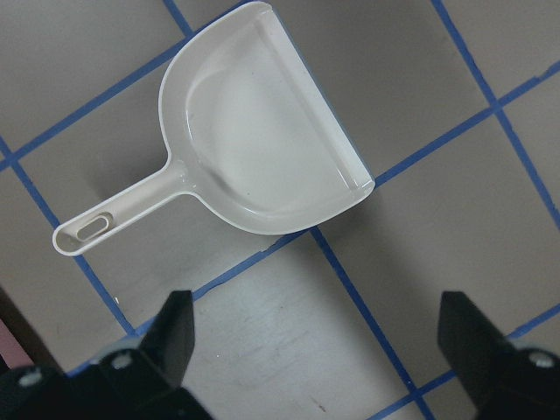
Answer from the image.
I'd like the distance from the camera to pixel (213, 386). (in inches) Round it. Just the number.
18

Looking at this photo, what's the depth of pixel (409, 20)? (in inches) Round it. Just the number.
18

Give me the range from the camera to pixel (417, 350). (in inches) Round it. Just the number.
18

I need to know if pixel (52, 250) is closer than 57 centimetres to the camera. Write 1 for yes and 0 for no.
1

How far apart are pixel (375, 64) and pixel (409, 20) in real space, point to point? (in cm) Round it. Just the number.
6

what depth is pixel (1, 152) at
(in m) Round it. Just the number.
0.45

